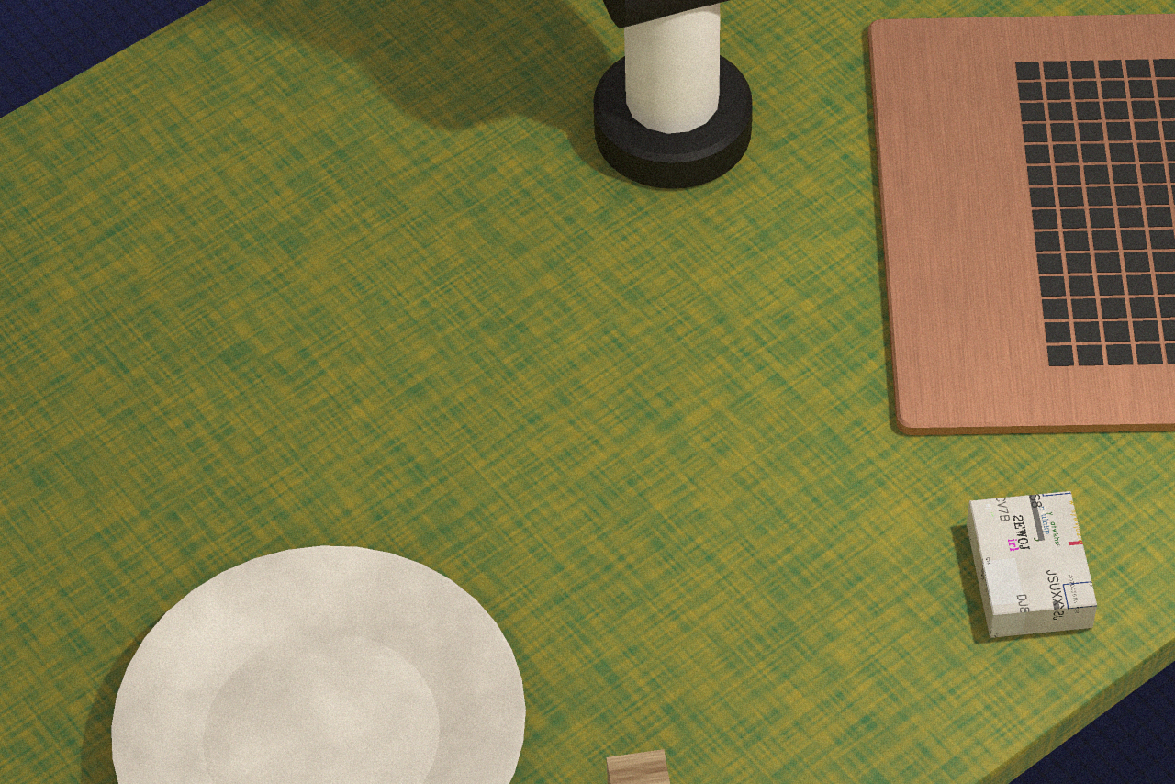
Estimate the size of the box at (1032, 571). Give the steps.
Physical size ≈ 8.8 cm
Opposite edges: (1017, 496), (1045, 631)
Size in pixels = √((1045 - 1017)² + (631 - 496)²) = 138 px
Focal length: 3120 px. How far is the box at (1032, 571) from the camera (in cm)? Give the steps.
Distance from the camera = focal length × physical size / size in pixels = 3120 × 8.8 / 138 = 199.0 cm
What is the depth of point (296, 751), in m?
1.86
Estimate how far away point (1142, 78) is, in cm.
215.3
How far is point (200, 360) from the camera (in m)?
2.04
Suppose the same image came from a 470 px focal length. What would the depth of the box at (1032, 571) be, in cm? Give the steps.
Distance from the camera = focal length × physical size / size in pixels = 470 × 8.8 / 138 = 30.0 cm
